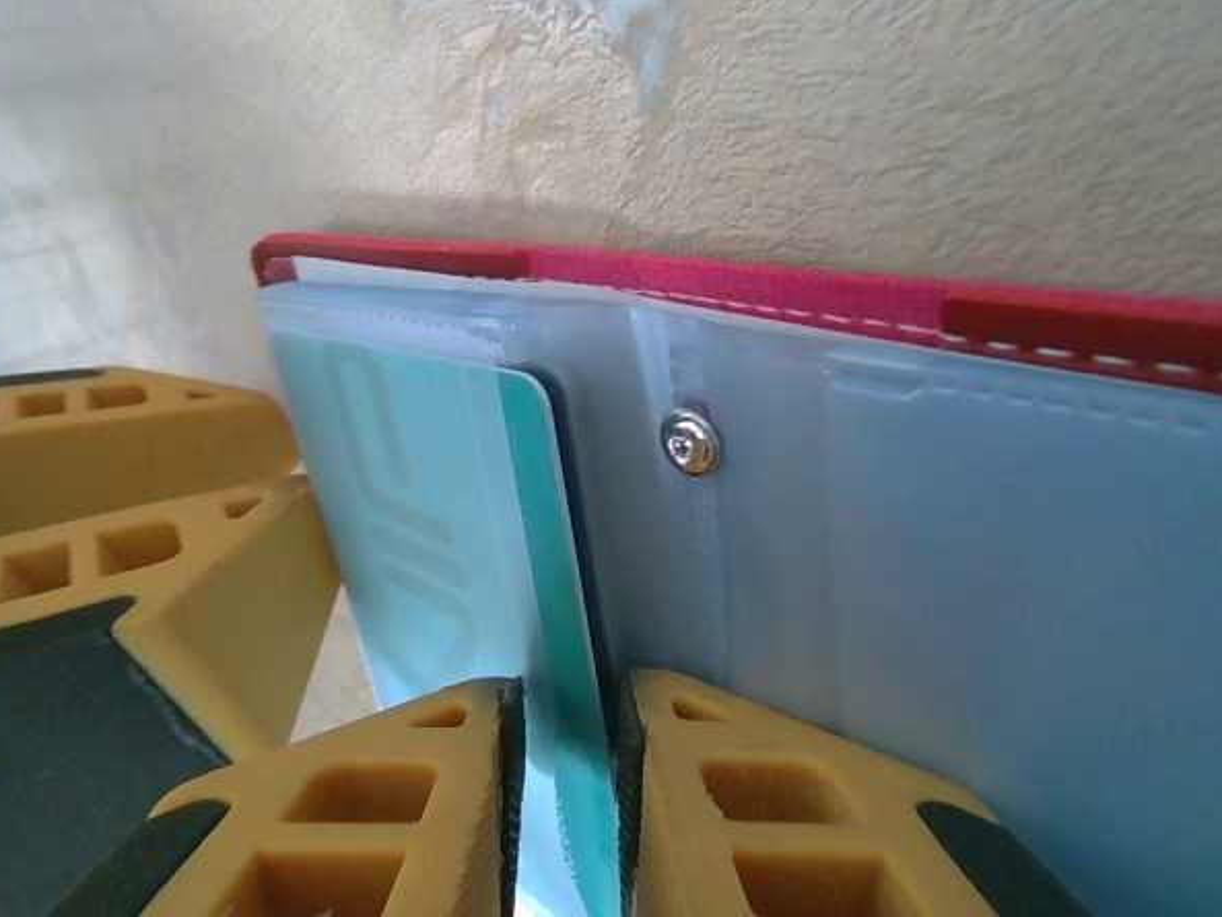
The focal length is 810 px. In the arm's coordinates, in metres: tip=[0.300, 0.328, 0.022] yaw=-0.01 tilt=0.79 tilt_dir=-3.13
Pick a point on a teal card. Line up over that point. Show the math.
Teal card: pixel (431, 452)
Spot straight below the gripper: (571, 710)
Gap right in the picture ≈ -0.020 m
Gap up in the picture ≈ 0.027 m
Picture right, in the arm's axes = (cos(yaw), sin(yaw)) = (cos(-0.01), sin(-0.01)) = (1.000, -0.010)
Picture up, in the arm's axes = (-sin(yaw), cos(yaw)) = (0.010, 1.000)
Move = gap right × picture right + gap up × picture up = -0.020 × (1.000, -0.010) + 0.027 × (0.010, 1.000) = (-0.020, 0.027) m
Target = tip + move = (0.300, 0.328) + (-0.020, 0.027) = (0.280, 0.355) m
Distance to move = √((-0.020)² + 0.027²) = 0.034 m
Lined up already (within 0.02 m)? 0.034 ≥ 0.02, so no
